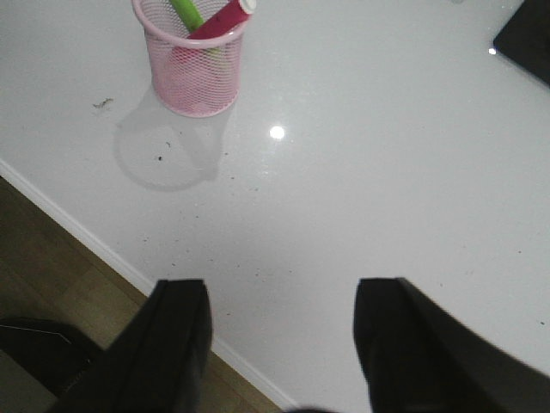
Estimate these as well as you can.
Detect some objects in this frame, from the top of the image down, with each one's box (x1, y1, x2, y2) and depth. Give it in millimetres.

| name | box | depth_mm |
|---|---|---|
| pink mesh pen cup | [132, 0, 247, 117] | 341 |
| black rectangular object | [493, 0, 550, 85] | 492 |

